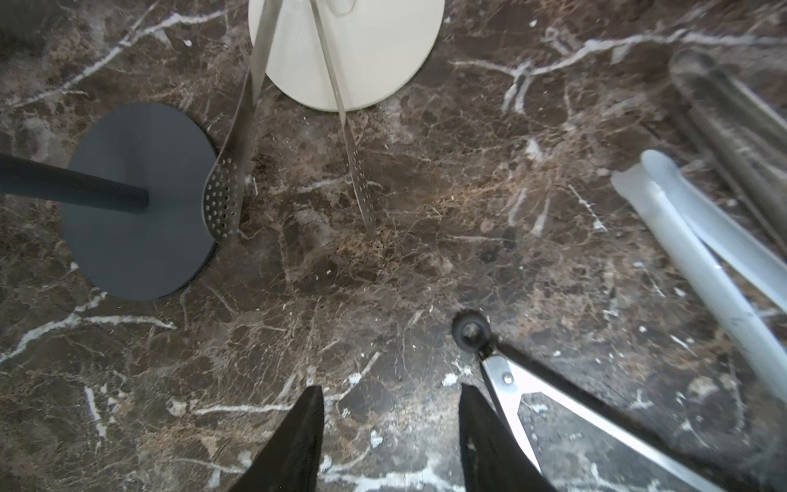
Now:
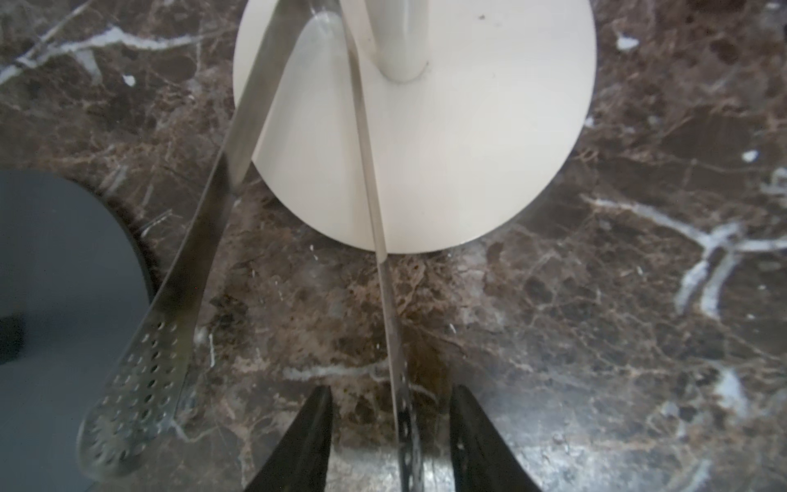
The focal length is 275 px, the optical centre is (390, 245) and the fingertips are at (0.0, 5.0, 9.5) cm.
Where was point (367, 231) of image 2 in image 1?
[333, 101]
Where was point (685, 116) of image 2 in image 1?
[498, 7]
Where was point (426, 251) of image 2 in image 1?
[367, 106]
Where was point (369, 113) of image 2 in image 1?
[327, 34]
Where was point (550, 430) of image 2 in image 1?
[443, 190]
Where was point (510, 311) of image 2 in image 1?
[416, 131]
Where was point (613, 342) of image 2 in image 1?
[471, 137]
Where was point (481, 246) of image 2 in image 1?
[397, 99]
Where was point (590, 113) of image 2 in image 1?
[447, 15]
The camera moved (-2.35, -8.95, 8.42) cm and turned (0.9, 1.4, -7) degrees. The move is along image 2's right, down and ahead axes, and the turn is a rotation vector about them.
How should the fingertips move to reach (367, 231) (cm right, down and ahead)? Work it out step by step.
In image 1: (333, 101)
Lens distortion: small, but non-square pixels can throw off triangulation
Estimated depth: about 10.5 cm
Right of the camera = (x - centre x) * depth / focal length = (367 - 390) * 10.5 / 275 = -0.9 cm
Down from the camera = (y - centre y) * depth / focal length = (231 - 245) * 10.5 / 275 = -0.5 cm
Offset = (right, down, depth) - fingertips = (-0.9, -0.5, 10.5) - (0.0, 5.0, 9.5) = (-0.9, -5.5, 1.0) cm
Between the fingers? no
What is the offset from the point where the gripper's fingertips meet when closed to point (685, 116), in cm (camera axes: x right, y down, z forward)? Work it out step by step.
In image 1: (498, 7)
Lens distortion: small
Without the rotation = (498, 7) rotated by (-0.9, -1.4, 7) degrees = (516, 31)
Disparity in x = 516 - 685 = -169 px
Pixels from centre = 516 - 390 = 126 px
Depth = (focal length * move right - pixels from centre * move ahead) / disparity = (275 * (-2.35) - 126 * 8.42) / (-169) = (-646.25 - 1060.92) / (-169) = -1707.17 / (-169) = 10.1 cm
Right of the camera: about 10.9 cm
Down from the camera: about -4.4 cm
Offset = (right, down, depth) - fingertips = (10.9, -4.4, 10.1) - (0.0, 5.0, 9.5) = (10.9, -9.4, 0.6) cm
Between the fingers? no
